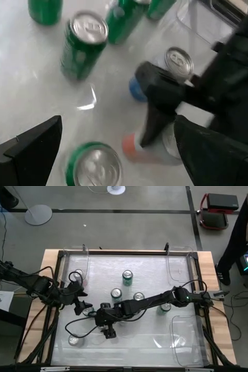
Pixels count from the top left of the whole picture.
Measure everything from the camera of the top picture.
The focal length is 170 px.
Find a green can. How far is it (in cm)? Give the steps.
Pixel: (94, 166)
Edge pixels: (67, 164), (121, 164)
Size in pixels = 121 - 67 = 54 px
Real size ≈ 6.0 cm
Distance from the camera = focal length * real size / size in pixels = 170 * 6.0 / 54 = 18.9 cm
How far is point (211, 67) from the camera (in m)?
0.174
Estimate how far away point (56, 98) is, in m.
0.318
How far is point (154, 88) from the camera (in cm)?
15.7
